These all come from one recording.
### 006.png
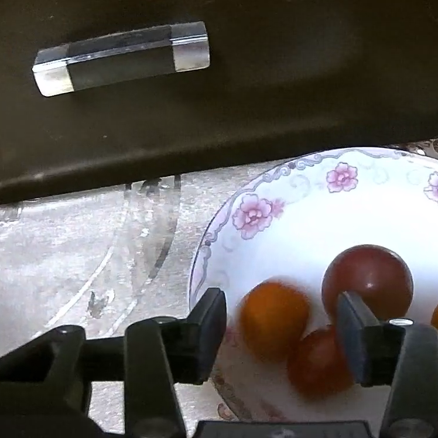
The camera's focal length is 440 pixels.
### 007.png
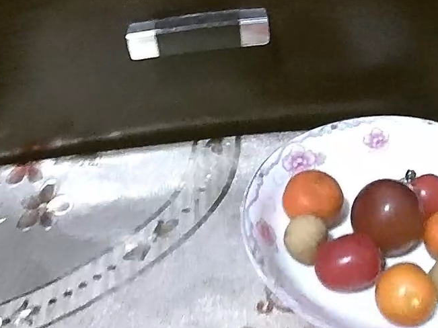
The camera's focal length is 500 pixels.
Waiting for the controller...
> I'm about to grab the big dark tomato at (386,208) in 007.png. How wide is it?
about 4.4 centimetres
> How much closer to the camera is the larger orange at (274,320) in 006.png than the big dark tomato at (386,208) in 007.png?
8.3 centimetres
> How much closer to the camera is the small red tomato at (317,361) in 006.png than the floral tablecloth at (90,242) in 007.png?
14.2 centimetres
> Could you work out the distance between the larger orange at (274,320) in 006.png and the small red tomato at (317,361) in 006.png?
about 2.5 centimetres
